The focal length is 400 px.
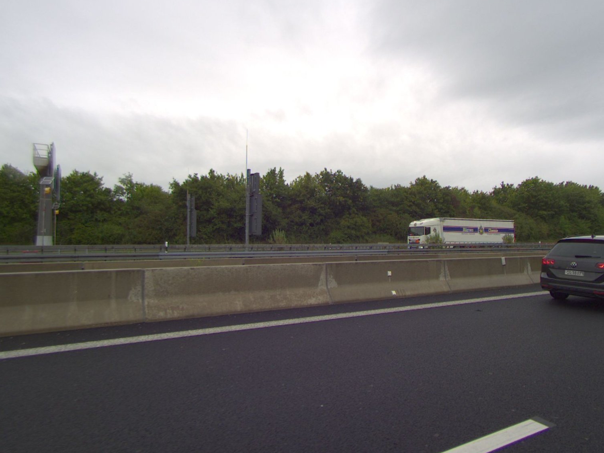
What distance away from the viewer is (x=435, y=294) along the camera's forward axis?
892 cm

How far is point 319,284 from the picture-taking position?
8.03 meters

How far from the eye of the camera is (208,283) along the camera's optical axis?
22.5ft

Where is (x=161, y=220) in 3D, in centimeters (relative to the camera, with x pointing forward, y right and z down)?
(5605, -1987, -89)

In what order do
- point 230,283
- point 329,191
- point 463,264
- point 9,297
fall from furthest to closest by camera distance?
1. point 329,191
2. point 463,264
3. point 230,283
4. point 9,297

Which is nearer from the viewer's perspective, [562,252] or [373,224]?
[562,252]

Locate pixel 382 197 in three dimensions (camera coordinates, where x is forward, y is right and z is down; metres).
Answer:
(69.42, 14.12, -4.96)

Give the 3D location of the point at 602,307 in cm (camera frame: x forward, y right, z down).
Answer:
(757, 579, 150)

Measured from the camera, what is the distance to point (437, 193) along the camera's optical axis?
73.0 meters

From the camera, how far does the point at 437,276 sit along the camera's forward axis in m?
9.70

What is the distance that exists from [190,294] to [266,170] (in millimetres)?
58838

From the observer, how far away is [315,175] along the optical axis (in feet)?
219

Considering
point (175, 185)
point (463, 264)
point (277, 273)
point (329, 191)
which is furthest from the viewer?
point (329, 191)

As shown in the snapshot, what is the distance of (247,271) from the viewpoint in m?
7.26

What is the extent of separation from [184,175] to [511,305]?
55.9m

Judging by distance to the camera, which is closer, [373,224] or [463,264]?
[463,264]

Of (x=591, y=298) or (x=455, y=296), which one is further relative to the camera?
(x=455, y=296)

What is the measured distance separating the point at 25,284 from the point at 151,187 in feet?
196

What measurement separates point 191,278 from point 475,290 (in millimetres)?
6740

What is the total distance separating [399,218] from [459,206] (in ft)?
49.9

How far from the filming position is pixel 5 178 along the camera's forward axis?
54.0 m

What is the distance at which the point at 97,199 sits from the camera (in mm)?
56322

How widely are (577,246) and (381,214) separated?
63.0 meters
